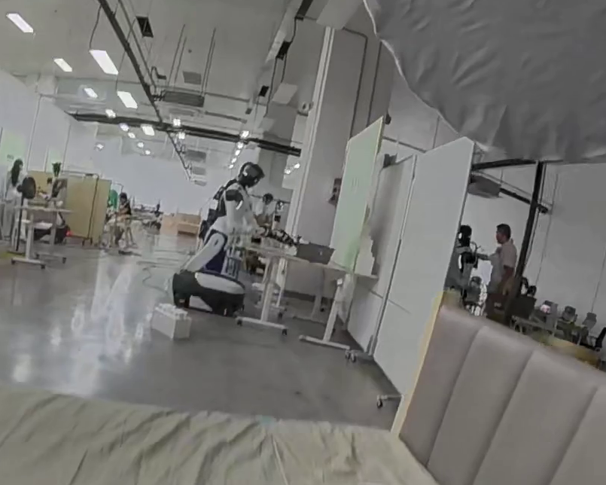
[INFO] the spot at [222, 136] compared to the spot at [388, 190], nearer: the spot at [388, 190]
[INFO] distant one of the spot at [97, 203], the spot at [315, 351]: the spot at [97, 203]
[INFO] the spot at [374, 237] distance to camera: 4.12 m
